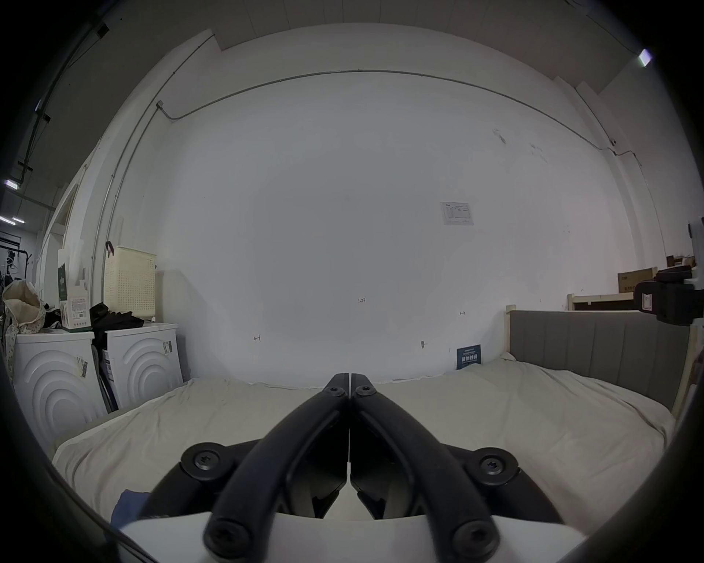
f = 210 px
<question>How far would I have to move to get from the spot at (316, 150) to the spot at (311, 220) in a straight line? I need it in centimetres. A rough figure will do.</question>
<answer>54 cm</answer>
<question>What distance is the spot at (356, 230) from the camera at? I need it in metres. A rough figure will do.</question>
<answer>1.19 m</answer>
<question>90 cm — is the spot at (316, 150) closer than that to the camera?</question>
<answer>No</answer>
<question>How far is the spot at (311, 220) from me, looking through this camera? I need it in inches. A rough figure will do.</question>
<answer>47 in</answer>
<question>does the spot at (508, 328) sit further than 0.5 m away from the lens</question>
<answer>Yes</answer>
